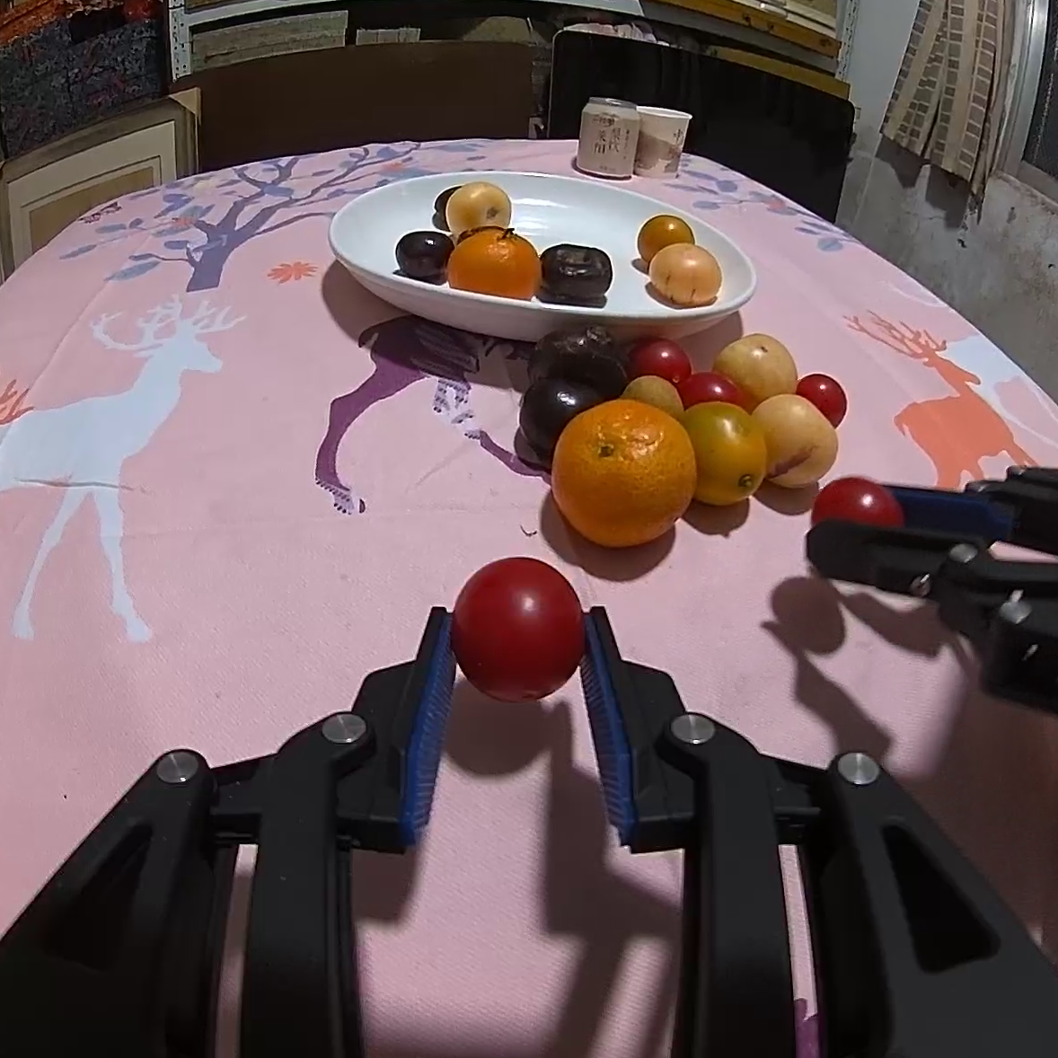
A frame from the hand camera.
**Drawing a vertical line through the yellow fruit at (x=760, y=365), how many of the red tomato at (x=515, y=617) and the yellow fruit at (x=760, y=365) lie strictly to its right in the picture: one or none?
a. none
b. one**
a

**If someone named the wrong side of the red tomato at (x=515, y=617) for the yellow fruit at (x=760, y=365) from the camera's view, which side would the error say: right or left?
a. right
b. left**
b

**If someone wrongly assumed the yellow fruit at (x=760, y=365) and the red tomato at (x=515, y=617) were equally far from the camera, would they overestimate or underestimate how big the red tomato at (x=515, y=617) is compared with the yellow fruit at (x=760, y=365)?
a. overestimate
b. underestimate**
a

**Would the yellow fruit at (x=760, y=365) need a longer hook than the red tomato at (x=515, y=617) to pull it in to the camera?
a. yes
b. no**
a

